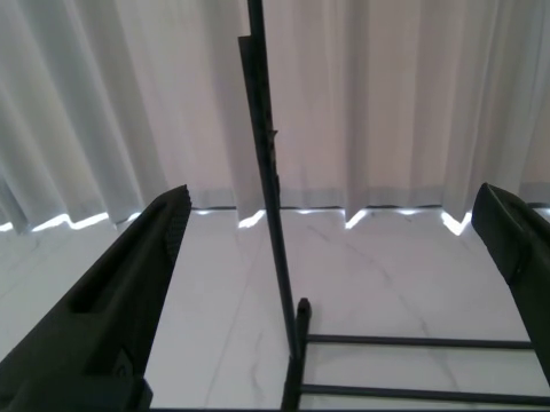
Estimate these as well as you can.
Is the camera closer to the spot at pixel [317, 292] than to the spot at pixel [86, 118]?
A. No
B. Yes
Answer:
B
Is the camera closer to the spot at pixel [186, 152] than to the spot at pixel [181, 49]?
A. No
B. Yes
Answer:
A
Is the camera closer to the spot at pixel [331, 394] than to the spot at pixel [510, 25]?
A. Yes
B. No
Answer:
A
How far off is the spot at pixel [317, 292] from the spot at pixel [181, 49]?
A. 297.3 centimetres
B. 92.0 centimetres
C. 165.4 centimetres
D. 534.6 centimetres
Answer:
B
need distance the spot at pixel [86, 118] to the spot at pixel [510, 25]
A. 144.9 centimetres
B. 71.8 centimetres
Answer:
A
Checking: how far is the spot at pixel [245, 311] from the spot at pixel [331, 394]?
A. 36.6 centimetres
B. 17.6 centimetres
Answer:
A
